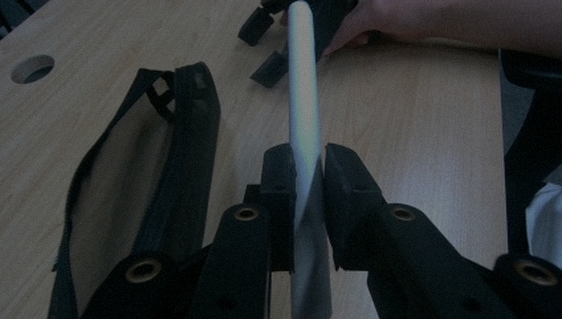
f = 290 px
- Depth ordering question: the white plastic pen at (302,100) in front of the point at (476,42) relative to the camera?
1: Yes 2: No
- 1
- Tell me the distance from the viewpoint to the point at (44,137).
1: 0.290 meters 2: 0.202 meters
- 1
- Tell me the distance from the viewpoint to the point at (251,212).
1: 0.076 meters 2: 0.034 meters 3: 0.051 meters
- 1
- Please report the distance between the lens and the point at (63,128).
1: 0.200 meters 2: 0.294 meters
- 2
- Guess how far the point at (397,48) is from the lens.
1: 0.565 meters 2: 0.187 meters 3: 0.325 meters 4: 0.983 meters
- 3
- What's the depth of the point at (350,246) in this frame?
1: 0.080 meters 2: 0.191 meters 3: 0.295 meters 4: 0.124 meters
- 1
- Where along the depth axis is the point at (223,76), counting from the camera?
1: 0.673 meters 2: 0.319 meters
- 2
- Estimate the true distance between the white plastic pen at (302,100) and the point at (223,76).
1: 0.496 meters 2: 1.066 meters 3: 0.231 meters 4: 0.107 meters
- 3
